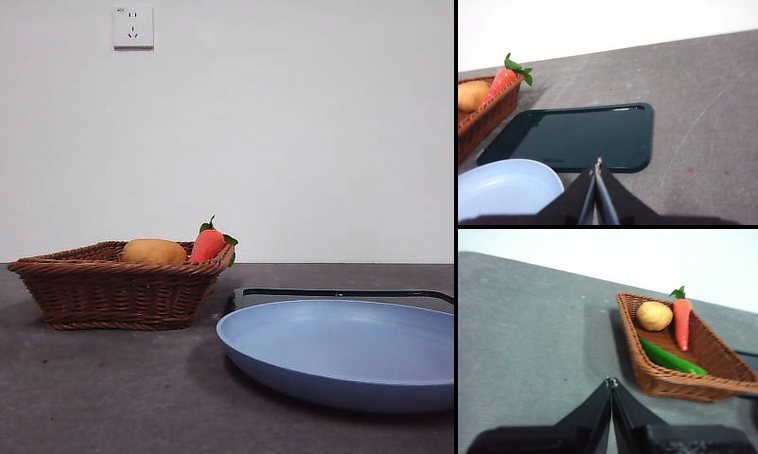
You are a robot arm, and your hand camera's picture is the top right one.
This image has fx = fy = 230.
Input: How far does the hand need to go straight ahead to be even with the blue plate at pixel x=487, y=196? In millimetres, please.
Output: 152 millimetres.
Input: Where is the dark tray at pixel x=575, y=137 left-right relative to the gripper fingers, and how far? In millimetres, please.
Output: Left 32 millimetres.
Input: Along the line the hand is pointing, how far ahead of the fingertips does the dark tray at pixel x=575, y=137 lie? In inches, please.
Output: 9.3 inches.
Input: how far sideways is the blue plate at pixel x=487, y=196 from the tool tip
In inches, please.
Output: Left 5.6 inches.
